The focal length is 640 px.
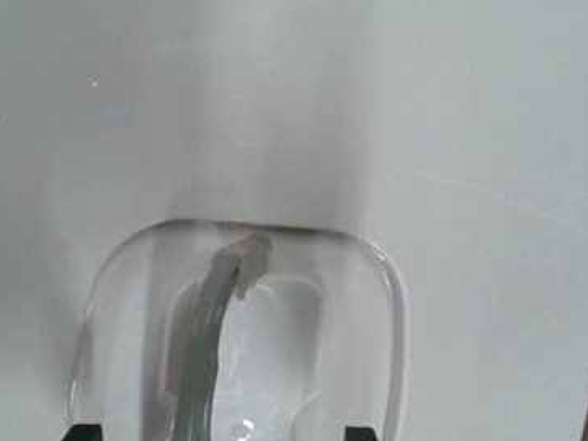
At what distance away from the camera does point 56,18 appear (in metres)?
0.156

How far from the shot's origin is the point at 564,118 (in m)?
0.190

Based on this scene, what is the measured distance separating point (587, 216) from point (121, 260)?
0.460 ft

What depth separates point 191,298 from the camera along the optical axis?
17.9cm

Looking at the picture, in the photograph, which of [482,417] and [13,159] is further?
[482,417]

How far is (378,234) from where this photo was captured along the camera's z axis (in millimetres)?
186

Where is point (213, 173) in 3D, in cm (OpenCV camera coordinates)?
(-2.2, -1.3, 17.3)

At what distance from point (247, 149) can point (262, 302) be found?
0.045 metres

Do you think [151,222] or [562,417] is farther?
[562,417]

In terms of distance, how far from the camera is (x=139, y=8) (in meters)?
0.159

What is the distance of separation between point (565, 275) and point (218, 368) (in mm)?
111

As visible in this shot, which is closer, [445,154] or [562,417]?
[445,154]

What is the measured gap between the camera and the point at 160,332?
179 millimetres

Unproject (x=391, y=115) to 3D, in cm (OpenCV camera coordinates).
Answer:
(2.7, -2.9, 17.9)

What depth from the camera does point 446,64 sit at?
17.9 cm

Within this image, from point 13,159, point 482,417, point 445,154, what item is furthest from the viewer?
point 482,417

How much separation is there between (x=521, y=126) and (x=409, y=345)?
73 mm

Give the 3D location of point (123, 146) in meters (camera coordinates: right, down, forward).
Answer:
(-0.046, -0.020, 0.167)

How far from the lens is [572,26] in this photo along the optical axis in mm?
184

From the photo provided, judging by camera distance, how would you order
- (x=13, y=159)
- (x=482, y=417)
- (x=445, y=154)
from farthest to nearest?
(x=482, y=417) > (x=445, y=154) > (x=13, y=159)

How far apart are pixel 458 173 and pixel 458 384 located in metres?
0.067

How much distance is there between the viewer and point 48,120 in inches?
6.36

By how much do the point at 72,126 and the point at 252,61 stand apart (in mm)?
50
